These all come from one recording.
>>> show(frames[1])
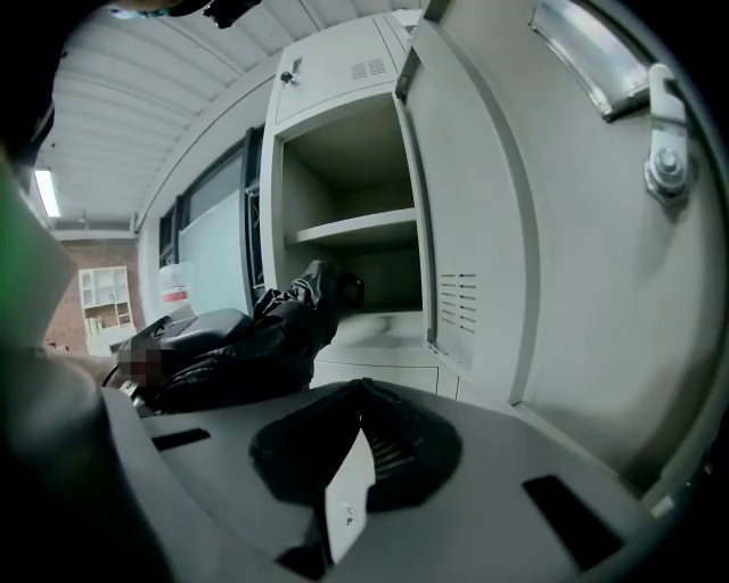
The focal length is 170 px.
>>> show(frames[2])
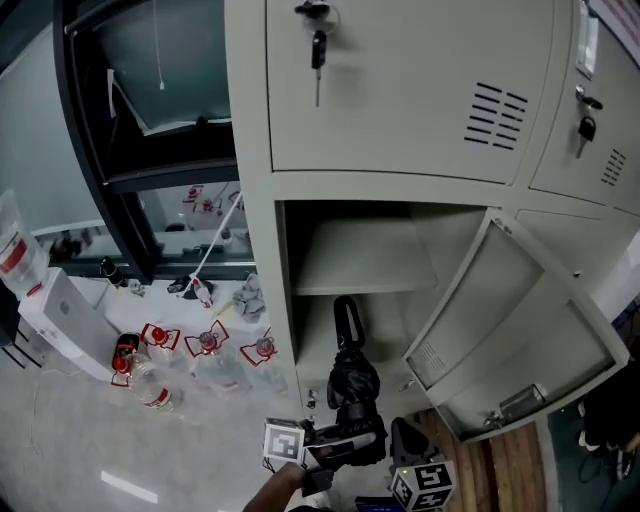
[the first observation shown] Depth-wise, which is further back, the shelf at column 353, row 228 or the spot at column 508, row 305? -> The shelf at column 353, row 228, by depth.
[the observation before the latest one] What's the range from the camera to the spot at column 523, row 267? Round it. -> Depth: 8 centimeters.
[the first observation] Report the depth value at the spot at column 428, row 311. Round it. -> Close to 22 centimeters.
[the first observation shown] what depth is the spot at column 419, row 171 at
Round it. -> 21 centimeters, roughly.
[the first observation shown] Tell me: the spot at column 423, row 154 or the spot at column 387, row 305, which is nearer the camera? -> Should be the spot at column 423, row 154.
